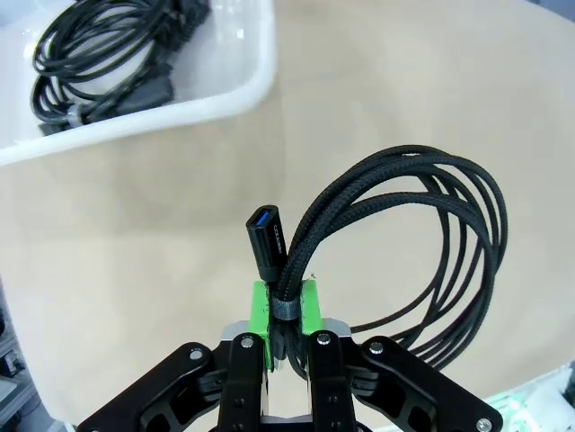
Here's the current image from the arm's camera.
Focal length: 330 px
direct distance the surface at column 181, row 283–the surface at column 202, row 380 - 25.2 centimeters
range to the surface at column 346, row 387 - 8.1 centimeters
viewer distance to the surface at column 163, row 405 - 8.2 centimeters
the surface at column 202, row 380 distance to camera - 9.4 centimeters
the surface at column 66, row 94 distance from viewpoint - 28.0 centimeters
